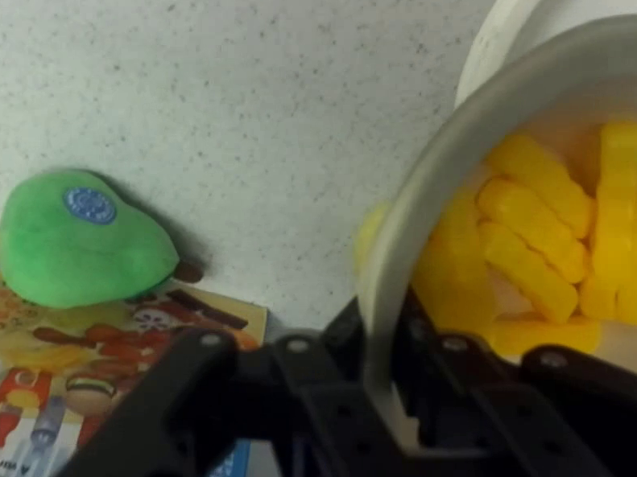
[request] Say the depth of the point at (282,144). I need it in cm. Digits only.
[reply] 26.7
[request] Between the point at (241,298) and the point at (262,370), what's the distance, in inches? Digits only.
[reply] 8.4
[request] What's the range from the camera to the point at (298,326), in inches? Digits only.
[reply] 13.7
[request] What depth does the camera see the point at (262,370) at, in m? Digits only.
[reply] 0.116
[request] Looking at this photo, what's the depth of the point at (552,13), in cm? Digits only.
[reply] 22.1
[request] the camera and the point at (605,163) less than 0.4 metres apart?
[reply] Yes.
